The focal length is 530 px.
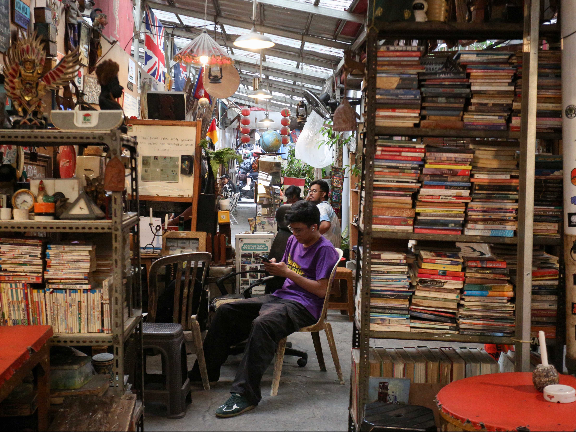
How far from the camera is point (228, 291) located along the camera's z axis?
515cm

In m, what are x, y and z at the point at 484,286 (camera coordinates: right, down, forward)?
(1.00, 0.36, 2.72)

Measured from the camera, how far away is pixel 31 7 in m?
3.57

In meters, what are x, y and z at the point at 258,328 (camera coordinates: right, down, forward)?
(-0.19, 0.75, 3.50)

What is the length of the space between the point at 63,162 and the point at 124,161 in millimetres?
1424

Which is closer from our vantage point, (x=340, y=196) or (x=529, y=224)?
(x=529, y=224)

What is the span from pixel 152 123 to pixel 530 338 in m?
3.68

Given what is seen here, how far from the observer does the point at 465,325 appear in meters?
2.71

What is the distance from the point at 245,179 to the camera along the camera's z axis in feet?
71.0

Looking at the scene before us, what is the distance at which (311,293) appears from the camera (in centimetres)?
382

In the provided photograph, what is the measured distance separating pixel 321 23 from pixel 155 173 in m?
3.54

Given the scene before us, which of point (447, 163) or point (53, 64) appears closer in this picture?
point (447, 163)

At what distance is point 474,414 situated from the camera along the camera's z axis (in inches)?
71.2

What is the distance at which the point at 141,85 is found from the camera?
6567mm

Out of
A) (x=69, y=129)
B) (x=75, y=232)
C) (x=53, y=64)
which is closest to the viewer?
(x=69, y=129)

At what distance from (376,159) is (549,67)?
3.24ft

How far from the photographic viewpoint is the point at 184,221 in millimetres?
5077

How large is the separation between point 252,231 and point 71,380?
3222mm

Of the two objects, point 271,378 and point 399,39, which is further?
point 271,378

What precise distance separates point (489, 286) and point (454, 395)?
2.94ft

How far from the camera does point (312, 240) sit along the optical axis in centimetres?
386

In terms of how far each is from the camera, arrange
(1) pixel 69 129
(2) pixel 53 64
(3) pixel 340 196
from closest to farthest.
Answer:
(1) pixel 69 129
(2) pixel 53 64
(3) pixel 340 196

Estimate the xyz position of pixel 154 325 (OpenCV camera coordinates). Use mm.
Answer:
(-877, 718, 3437)
